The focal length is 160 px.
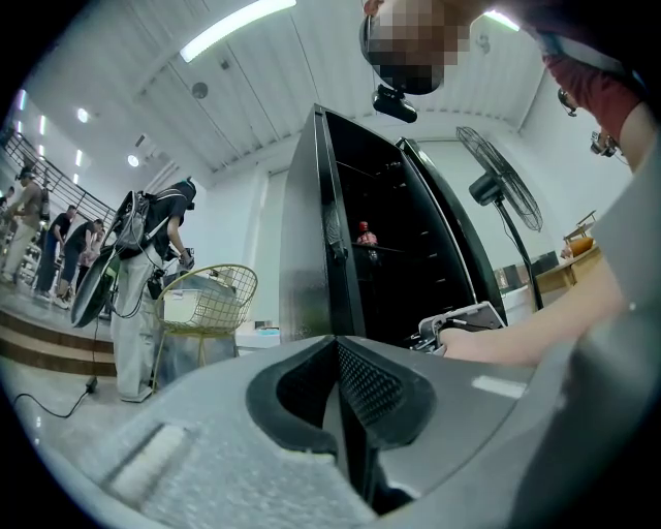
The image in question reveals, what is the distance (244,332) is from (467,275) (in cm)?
150.0

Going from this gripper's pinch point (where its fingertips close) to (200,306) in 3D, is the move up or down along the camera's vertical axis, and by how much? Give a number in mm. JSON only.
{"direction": "down", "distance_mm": 124}

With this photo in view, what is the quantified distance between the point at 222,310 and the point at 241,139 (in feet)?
7.902

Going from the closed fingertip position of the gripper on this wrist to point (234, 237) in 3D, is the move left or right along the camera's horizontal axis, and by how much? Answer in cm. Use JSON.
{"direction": "left", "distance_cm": 105.6}

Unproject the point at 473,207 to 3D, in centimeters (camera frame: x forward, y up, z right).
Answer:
(126.2, 56.4, 149.4)

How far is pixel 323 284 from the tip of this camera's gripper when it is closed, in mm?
53

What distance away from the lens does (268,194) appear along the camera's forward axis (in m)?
1.897

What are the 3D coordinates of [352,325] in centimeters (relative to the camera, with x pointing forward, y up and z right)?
(13.6, -6.0, 1.9)

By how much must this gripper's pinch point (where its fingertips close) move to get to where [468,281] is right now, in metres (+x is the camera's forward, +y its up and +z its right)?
(0.179, 0.005, 0.304)

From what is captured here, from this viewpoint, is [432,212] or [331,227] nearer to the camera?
[331,227]

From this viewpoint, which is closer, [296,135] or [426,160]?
[426,160]

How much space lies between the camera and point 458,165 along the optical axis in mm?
1458

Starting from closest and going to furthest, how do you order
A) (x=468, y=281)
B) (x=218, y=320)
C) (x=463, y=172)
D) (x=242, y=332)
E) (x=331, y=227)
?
(x=331, y=227), (x=468, y=281), (x=218, y=320), (x=242, y=332), (x=463, y=172)

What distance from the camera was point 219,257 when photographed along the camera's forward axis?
1463 mm

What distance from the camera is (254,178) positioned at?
182.5cm

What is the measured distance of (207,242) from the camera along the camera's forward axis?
1.615 metres

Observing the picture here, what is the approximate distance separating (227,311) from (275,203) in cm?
152.6

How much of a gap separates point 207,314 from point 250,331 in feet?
2.747

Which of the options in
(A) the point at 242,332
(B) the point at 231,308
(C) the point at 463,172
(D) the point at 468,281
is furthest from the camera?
(C) the point at 463,172

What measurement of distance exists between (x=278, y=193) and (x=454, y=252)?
2007 mm

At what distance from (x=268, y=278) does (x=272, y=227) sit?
587 millimetres

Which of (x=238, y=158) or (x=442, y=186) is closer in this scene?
(x=442, y=186)

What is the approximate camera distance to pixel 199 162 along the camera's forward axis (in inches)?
70.22

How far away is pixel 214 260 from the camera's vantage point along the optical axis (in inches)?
57.82

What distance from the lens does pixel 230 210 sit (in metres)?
1.702

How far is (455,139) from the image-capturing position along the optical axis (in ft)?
5.195

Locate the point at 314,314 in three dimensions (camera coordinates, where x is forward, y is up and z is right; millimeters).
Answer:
(147, -53, -17)
